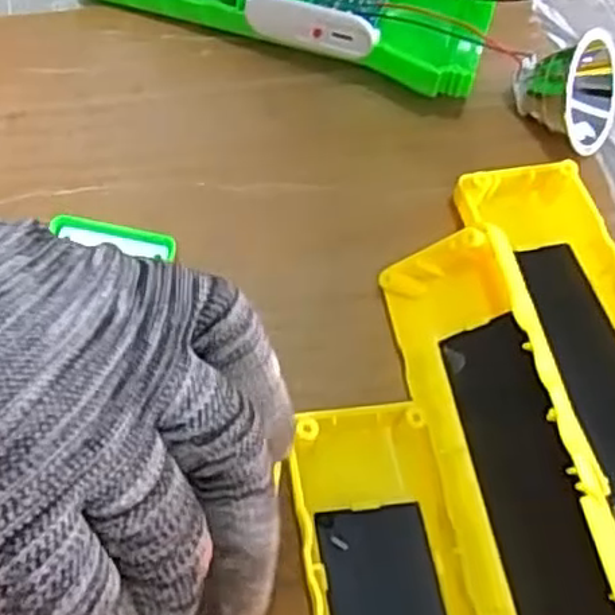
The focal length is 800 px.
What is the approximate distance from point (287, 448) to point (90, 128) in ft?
0.465

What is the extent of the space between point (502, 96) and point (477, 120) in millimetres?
16

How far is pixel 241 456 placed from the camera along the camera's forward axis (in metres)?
0.185

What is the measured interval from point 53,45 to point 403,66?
0.446 feet

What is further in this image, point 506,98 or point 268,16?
point 506,98

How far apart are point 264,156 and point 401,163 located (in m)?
0.051

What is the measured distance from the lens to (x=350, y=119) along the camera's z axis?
29.9 centimetres

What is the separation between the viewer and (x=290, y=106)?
0.975ft

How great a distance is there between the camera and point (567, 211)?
0.934 feet

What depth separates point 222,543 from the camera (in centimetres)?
19.4

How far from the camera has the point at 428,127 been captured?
0.998 ft

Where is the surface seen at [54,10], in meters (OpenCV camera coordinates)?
(-0.104, -0.122, 0.304)

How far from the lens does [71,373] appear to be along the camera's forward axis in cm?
14.9

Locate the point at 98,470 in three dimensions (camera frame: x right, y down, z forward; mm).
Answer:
(-39, 29, 152)

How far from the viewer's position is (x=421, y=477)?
24.9 cm

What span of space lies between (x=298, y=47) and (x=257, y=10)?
0.076 feet

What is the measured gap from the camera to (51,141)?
280 millimetres

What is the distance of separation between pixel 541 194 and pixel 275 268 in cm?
9.7

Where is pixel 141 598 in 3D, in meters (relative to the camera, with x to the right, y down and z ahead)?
(-0.034, 0.057, 0.169)
